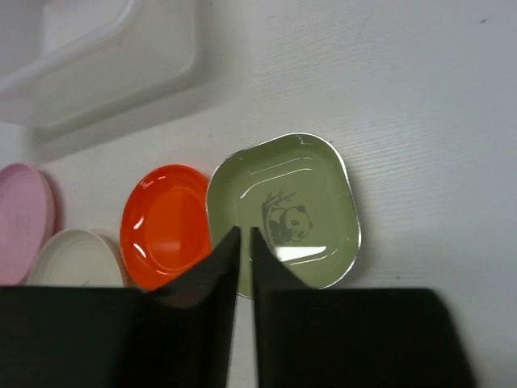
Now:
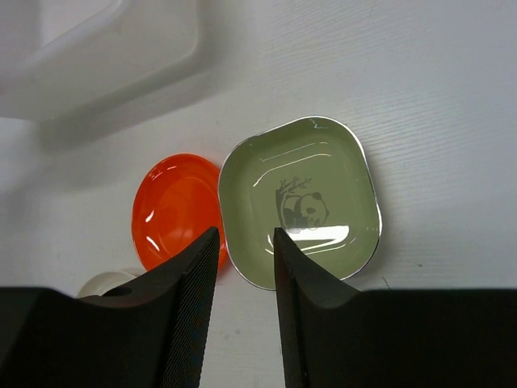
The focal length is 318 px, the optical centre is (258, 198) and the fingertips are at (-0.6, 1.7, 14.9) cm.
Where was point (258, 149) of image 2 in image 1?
[247, 162]
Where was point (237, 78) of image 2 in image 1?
[231, 93]
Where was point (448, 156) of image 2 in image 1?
[426, 174]
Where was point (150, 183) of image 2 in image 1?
[141, 191]
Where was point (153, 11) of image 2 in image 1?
[154, 28]
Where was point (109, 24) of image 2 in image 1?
[110, 39]
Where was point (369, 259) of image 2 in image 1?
[348, 270]
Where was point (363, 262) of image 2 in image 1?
[342, 273]
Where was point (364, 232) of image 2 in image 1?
[344, 245]
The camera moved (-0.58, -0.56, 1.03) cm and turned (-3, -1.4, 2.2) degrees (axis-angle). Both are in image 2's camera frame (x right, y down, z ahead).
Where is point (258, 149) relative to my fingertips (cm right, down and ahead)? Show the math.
Match in image 1: (247, 162)
Lens distortion: small
Corrected for the turn = (247, 162) rotated by (3, 1.4, -2.2) degrees = (253, 145)
Disparity in x = 253 - 258 = -5 px, too small to triangulate
Depth by eye ≈ 31.0 cm
Right of the camera = (x - centre x) * depth / focal length = (258 - 258) * 31.0 / 318 = 0.0 cm
Down from the camera = (y - centre y) * depth / focal length = (149 - 198) * 31.0 / 318 = -4.8 cm
From the fingertips = (right, down, depth) - fingertips = (0.0, -4.8, 31.0) - (-0.6, 1.7, 14.9) = (0.6, -6.5, 16.1) cm
Would closing now pinch that exact spot? no
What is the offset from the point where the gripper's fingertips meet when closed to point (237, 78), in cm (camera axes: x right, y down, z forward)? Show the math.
Match in image 1: (231, 93)
Lens distortion: small
Corrected for the turn = (231, 93) rotated by (3, 1.4, -2.2) degrees = (234, 75)
Disparity in x = 234 - 237 = -3 px, too small to triangulate
Depth by eye ≈ 35.1 cm
Right of the camera ≈ -2.3 cm
Down from the camera ≈ -13.4 cm
From the fingertips = (right, down, depth) - fingertips = (-2.3, -13.4, 35.1) - (-0.6, 1.7, 14.9) = (-1.7, -15.1, 20.2) cm
Would closing now pinch that exact spot? no
